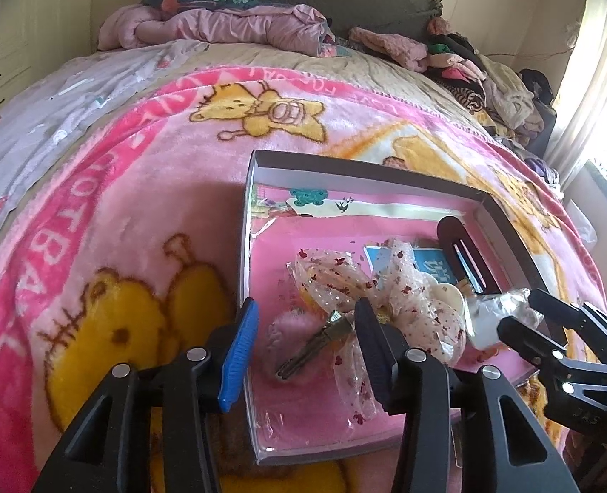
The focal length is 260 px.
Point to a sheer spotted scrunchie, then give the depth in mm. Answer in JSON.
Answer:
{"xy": [348, 277], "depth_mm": 143}

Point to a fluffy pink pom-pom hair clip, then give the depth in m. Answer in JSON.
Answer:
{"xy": [289, 346], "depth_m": 0.125}

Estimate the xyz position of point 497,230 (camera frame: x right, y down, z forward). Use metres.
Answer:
(0.248, -0.020, 0.268)

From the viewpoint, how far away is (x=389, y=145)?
0.369 meters

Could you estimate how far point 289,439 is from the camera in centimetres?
11.7

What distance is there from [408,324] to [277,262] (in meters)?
0.102

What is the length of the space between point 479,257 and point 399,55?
1467mm

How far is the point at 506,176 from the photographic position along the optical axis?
46.7cm

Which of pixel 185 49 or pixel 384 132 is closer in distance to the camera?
pixel 384 132

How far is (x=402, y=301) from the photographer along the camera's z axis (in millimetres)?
137

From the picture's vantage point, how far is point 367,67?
89.0 centimetres

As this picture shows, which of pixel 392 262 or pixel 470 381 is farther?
pixel 392 262

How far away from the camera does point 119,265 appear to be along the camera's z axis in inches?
6.42

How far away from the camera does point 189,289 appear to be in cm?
16.2

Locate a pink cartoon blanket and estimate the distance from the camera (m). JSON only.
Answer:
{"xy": [92, 227], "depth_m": 0.174}

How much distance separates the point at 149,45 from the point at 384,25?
1.463 metres

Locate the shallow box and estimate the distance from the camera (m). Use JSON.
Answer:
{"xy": [348, 171], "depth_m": 0.247}

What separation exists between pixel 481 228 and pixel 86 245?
43.7cm

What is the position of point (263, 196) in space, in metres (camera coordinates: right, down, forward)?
(-0.037, -0.046, 0.234)

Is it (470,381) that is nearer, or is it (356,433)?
(470,381)

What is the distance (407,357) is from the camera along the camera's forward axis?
7.1cm
